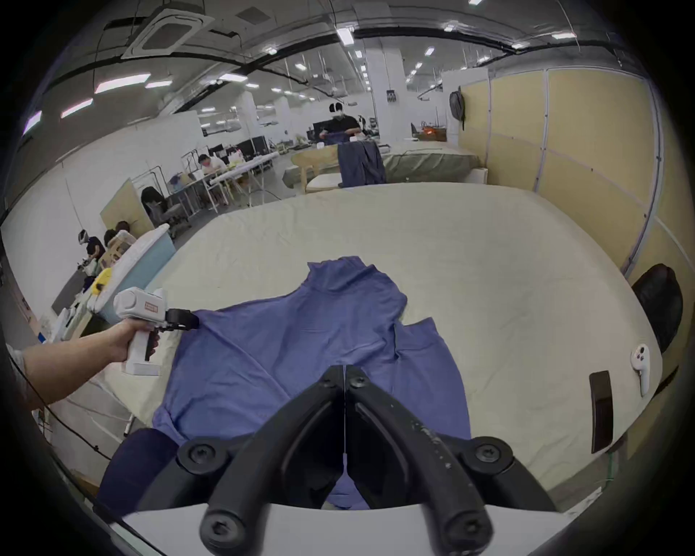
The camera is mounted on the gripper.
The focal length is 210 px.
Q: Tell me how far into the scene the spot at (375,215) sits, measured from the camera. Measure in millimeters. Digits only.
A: 706
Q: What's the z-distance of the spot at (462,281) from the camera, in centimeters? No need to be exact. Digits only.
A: 41
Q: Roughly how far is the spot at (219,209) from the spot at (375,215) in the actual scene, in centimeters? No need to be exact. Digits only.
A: 394
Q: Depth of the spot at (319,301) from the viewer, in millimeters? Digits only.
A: 433
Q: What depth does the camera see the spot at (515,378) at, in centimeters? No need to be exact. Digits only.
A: 23
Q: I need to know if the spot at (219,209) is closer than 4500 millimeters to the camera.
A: yep
